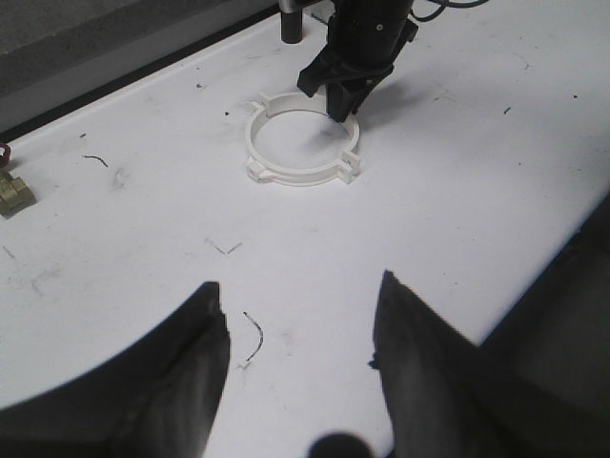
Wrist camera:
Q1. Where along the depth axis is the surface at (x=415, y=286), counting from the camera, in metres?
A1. 0.413 metres

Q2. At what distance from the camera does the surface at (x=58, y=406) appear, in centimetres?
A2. 6.5 centimetres

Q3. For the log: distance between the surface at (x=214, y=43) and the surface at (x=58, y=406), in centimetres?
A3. 63.3 centimetres

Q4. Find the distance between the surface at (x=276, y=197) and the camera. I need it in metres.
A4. 0.473 metres

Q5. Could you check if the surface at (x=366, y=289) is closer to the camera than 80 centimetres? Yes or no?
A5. yes

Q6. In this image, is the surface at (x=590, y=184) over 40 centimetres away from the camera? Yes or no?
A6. yes

